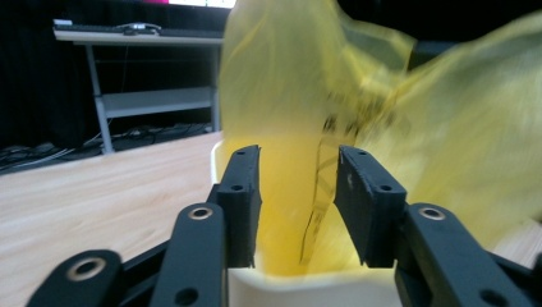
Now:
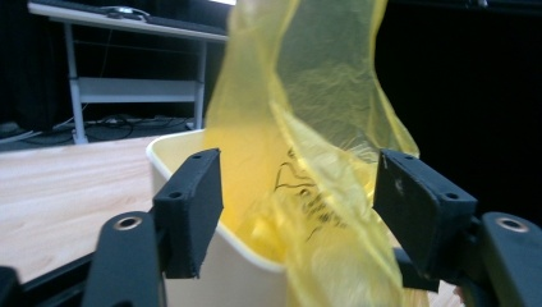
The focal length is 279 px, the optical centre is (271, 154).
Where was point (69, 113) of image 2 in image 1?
[97, 129]
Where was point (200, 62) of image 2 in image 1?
[212, 67]
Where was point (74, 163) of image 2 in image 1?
[113, 169]
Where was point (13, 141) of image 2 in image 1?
[50, 159]
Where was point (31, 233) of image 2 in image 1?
[88, 229]
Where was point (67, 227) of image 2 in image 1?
[116, 222]
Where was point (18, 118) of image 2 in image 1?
[53, 138]
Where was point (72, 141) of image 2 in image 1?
[101, 155]
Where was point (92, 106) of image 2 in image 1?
[117, 121]
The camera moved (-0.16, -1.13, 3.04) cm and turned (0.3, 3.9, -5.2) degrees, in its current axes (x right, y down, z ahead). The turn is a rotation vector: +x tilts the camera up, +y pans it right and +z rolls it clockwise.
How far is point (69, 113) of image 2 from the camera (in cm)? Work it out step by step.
Same point in image 1: (97, 129)
Lens distortion: small
With the camera's turn undone = (97, 129) rotated by (-0.3, -3.9, 5.2) degrees = (73, 112)
Shift in x = 73 - 69 = 4 px, too small to triangulate
Estimated depth ≈ 167.0 cm
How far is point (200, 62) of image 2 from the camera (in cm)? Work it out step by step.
Same point in image 1: (212, 67)
Lens distortion: small
With the camera's turn undone = (212, 67) rotated by (-0.3, -3.9, 5.2) degrees = (200, 61)
Shift in y = 61 - 62 = -1 px, too small to triangulate
Estimated depth ≈ 185.1 cm
